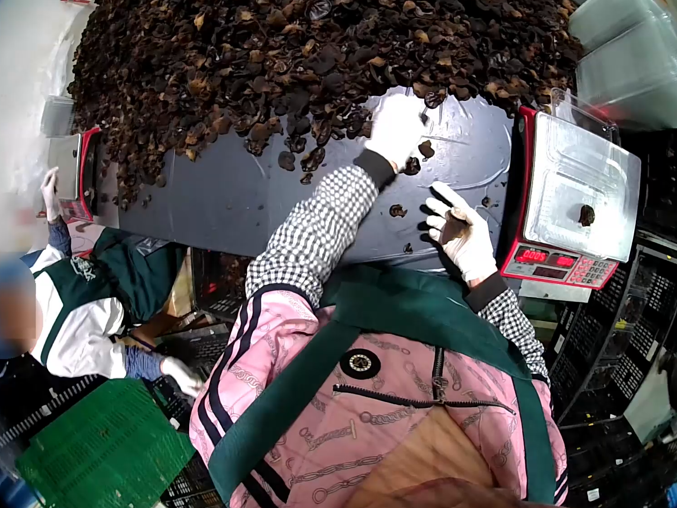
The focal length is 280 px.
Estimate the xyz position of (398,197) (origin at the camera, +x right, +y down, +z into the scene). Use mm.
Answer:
(113, -106, 509)

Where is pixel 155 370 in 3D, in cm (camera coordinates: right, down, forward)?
(-54.7, 35.2, 64.5)

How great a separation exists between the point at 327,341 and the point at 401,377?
0.07 meters

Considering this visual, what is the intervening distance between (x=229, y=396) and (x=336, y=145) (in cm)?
46.7

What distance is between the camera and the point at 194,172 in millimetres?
571

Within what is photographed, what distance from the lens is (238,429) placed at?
0.16 m

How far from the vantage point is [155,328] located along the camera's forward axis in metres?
1.14

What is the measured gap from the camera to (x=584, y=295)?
456 mm

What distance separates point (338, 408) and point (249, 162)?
20.12 inches

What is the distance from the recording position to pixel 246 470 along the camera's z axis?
5.63 inches

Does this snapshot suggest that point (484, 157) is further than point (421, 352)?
Yes

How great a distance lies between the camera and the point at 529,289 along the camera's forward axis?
1.606ft

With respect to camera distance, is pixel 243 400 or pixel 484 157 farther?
pixel 484 157

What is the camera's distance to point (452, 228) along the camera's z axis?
1.436 feet

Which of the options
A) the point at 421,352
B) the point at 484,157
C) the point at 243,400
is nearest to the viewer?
the point at 243,400

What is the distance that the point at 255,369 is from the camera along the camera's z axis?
19.2cm

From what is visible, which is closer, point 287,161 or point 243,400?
point 243,400

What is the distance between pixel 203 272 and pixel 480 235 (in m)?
0.94

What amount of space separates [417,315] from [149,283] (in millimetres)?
854

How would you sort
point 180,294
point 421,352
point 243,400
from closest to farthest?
point 243,400
point 421,352
point 180,294

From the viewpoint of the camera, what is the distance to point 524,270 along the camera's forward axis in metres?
0.44

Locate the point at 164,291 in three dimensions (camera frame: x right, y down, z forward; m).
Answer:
(-0.603, 0.135, 0.825)

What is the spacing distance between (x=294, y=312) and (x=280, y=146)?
365mm
